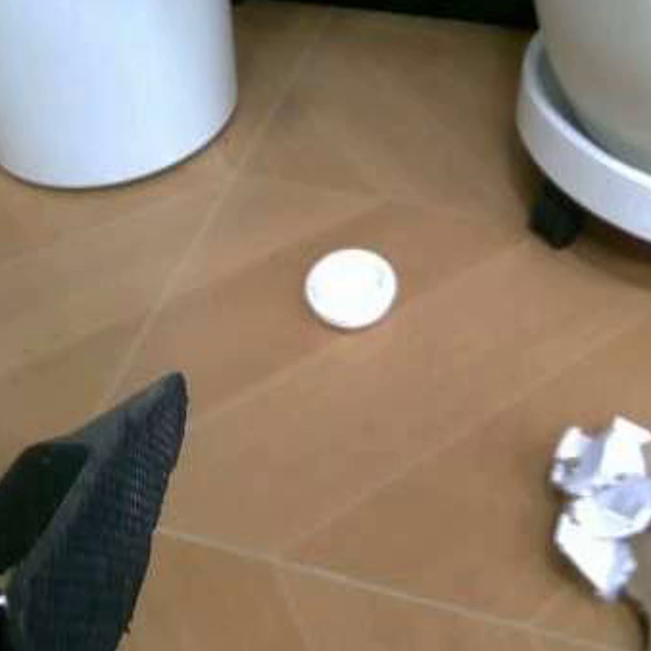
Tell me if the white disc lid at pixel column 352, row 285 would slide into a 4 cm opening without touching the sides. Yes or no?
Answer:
no
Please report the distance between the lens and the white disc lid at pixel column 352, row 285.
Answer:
~665 mm
